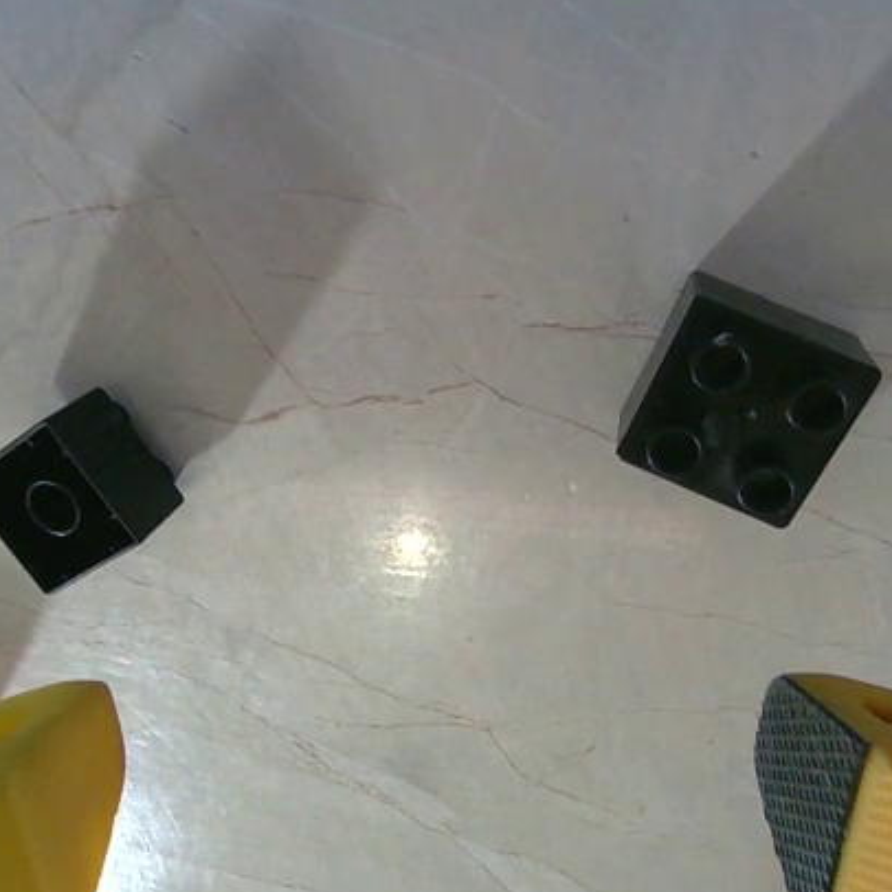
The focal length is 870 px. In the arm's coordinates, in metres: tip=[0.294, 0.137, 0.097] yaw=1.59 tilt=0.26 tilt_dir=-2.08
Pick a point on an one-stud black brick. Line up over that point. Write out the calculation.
One-stud black brick: at (69, 493)
Spot straight below the gripper: (534, 439)
Error right in the image: about -0.093 m
Error up in the image: about -0.011 m
Image right, in the arm's axes = (cos(yaw), sin(yaw)) = (cos(1.59), sin(1.59)) = (-0.019, 1.000)
Image up, in the arm's axes = (-sin(yaw), cos(yaw)) = (-1.000, -0.019)
Move = error right * image right + error up * image up = -0.093 * (-0.019, 1.000) + (-0.011) * (-1.000, -0.019) = (0.013, -0.093) m
Target = tip + move = (0.294, 0.137) + (0.013, -0.093) = (0.307, 0.044) m
Distance to move = sqrt(0.013^2 + (-0.093)^2) = 0.094 m
Already lined up (within 0.02 m)? 0.094 >= 0.02, so no
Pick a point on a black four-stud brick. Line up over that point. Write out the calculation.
Black four-stud brick: at (750, 398)
Spot straight below the gripper: (534, 439)
Error right in the image: about 0.036 m
Error up in the image: about 0.017 m
Image right, in the arm's axes = (cos(yaw), sin(yaw)) = (cos(1.59), sin(1.59)) = (-0.019, 1.000)
Image up, in the arm's axes = (-sin(yaw), cos(yaw)) = (-1.000, -0.019)
Move = error right * image right + error up * image up = 0.036 * (-0.019, 1.000) + 0.017 * (-1.000, -0.019) = (-0.018, 0.036) m
Target = tip + move = (0.294, 0.137) + (-0.018, 0.036) = (0.276, 0.173) m
Distance to move = sqrt((-0.018)^2 + 0.036^2) = 0.040 m
Already lined up (within 0.02 m)? 0.040 >= 0.02, so no
